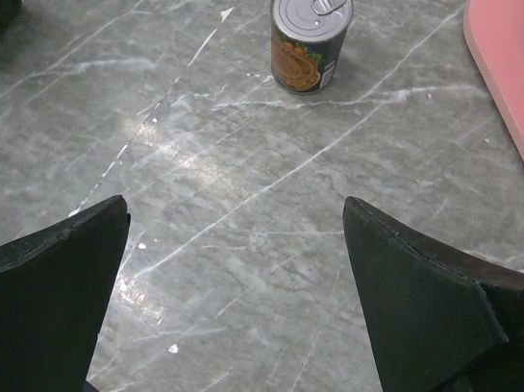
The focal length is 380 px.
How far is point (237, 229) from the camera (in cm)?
39.8
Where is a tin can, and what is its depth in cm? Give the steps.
Pixel: (310, 31)
Edges: (271, 33), (345, 33)
Span in pixels = 345 - 271 = 74 px
Real span: about 6.7 cm
Distance = focal length * real span / span in pixels = 380 * 6.7 / 74 = 34.4 cm
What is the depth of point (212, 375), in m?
0.361
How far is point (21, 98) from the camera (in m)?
0.458
